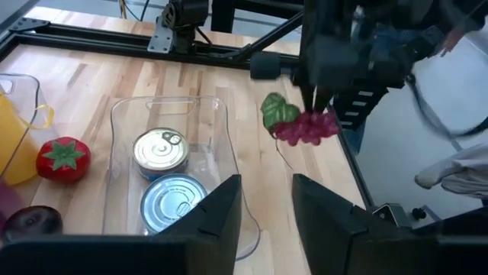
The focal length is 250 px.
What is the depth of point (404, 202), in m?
1.515
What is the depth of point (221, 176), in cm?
43.3
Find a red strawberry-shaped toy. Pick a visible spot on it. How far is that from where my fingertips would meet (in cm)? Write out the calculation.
Where the fingertips would meet: at (268, 183), depth ≈ 11.0 cm
Red strawberry-shaped toy: at (65, 155), depth ≈ 34.5 cm
Forward = object depth - fingertip depth = 34.5 - 11.0 = 23.5 cm
Right of the fingertips ≈ -26.5 cm
Down from the fingertips ≈ 0.3 cm
Distance = sqrt(forward^2 + right^2 + down^2) = sqrt(23.5^2 + (-26.5)^2 + 0.3^2) = 35.4 cm
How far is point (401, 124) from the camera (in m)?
2.026
